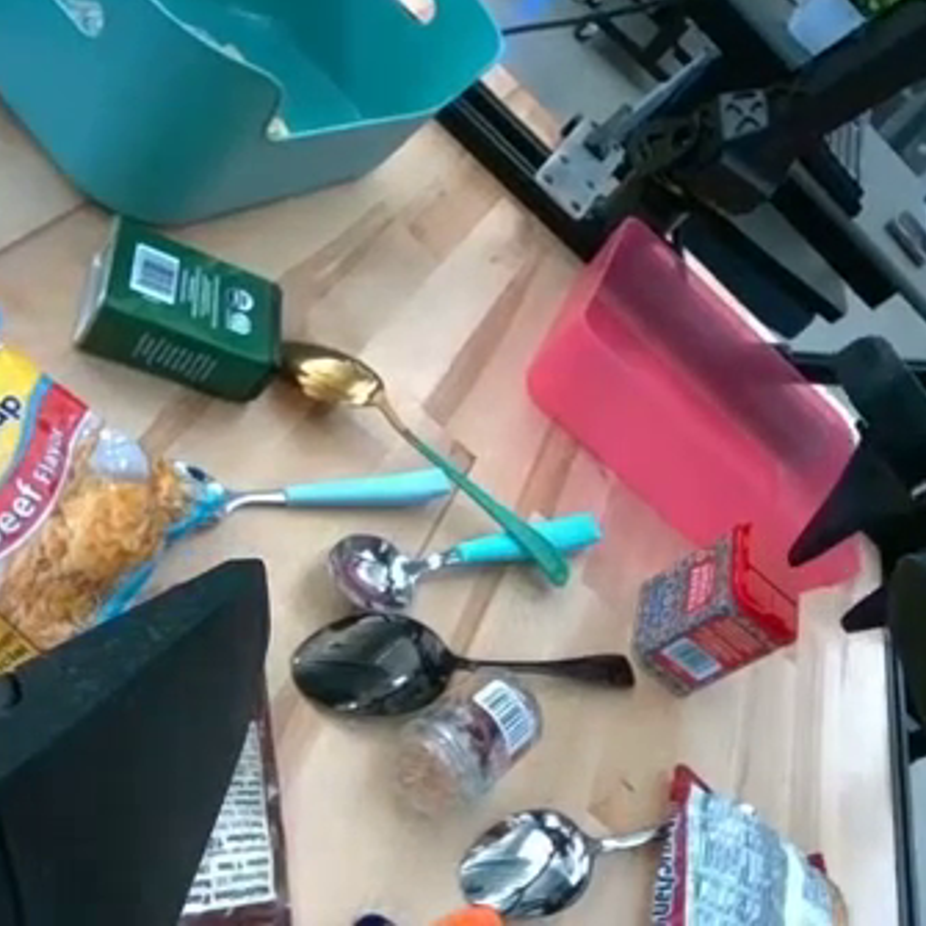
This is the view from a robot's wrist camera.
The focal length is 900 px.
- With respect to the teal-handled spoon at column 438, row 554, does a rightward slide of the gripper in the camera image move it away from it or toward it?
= away from it
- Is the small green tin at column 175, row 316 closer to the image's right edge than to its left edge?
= no
